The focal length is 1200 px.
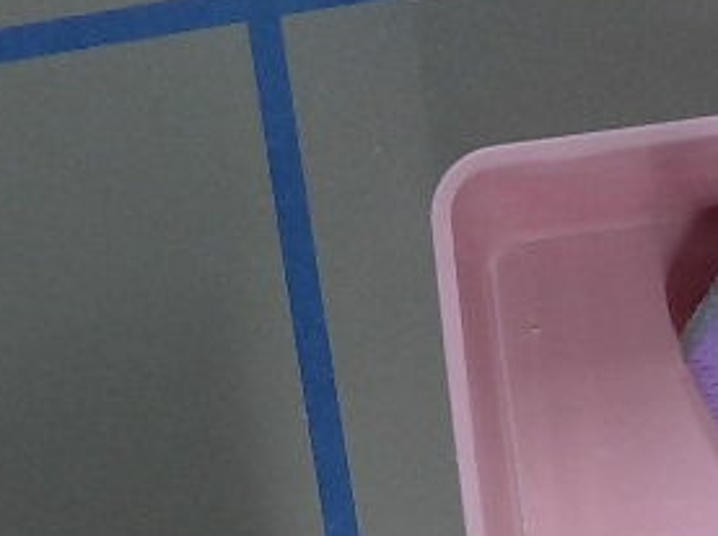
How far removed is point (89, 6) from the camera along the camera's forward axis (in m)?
0.379

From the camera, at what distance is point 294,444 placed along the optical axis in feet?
1.189

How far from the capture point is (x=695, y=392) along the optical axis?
34.9 cm

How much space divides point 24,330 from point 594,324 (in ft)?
0.566

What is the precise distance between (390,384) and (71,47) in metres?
0.140

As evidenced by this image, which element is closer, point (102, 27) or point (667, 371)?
point (667, 371)

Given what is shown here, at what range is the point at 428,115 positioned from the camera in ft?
1.196

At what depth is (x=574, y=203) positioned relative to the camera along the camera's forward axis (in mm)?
318

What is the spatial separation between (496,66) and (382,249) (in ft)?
0.212

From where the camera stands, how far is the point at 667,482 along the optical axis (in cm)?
34.7

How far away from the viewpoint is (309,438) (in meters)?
0.362

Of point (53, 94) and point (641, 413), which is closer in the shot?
point (641, 413)

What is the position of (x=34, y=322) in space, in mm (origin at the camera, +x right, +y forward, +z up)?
(-98, 374, -17)

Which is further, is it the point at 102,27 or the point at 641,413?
the point at 102,27

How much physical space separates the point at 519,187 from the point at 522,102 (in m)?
0.079

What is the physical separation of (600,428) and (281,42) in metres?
0.150

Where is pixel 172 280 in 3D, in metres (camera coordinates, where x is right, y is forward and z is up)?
(-0.056, 0.370, -0.004)

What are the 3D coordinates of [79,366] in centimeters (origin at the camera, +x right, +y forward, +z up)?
(-8.5, 37.2, -3.0)

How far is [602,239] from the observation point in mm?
353

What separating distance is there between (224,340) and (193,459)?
3.7 cm

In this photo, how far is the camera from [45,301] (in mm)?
374
